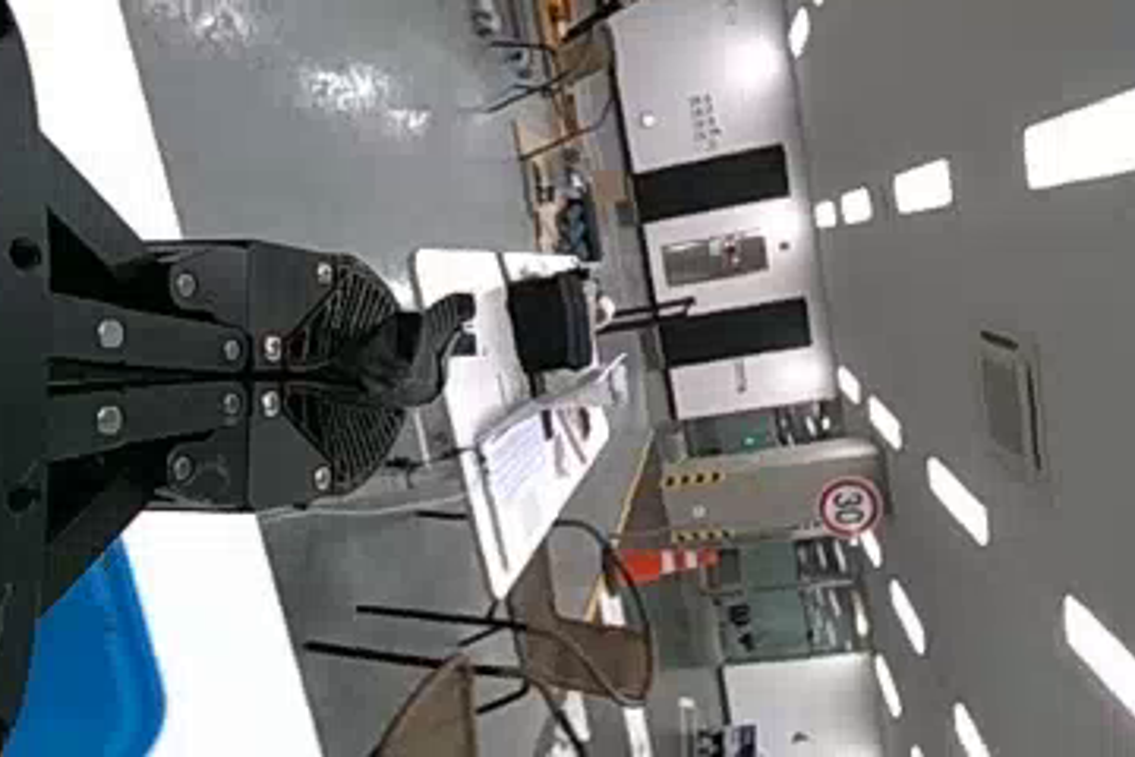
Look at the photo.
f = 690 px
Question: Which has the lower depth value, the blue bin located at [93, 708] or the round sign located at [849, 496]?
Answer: That's the blue bin.

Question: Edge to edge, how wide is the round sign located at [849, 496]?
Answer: Approximately 44.2 cm.

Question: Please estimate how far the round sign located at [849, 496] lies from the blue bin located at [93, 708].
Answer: The distance is about 519.2 cm.

